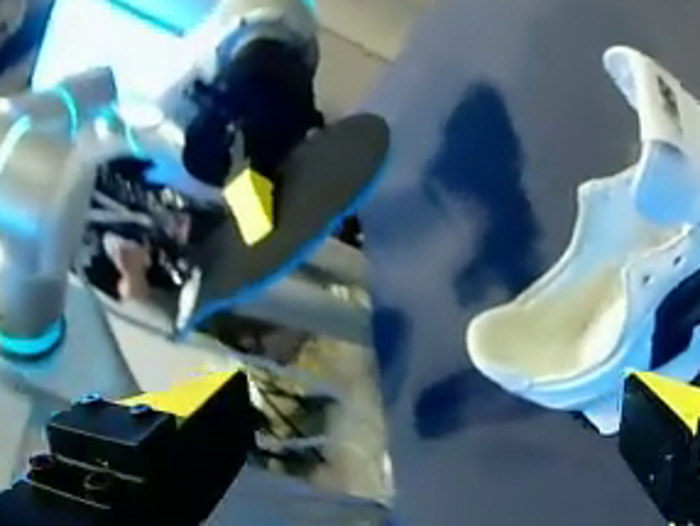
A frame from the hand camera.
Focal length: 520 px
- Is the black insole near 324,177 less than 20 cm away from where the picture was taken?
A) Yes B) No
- B)
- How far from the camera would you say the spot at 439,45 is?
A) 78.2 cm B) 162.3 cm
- A)
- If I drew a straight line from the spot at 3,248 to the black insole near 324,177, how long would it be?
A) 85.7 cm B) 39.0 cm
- B)
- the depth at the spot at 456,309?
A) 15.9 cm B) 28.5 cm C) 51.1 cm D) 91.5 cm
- C)
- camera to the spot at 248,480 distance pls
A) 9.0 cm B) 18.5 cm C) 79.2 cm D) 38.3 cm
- C)
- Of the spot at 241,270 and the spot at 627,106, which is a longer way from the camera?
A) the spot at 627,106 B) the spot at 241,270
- A)
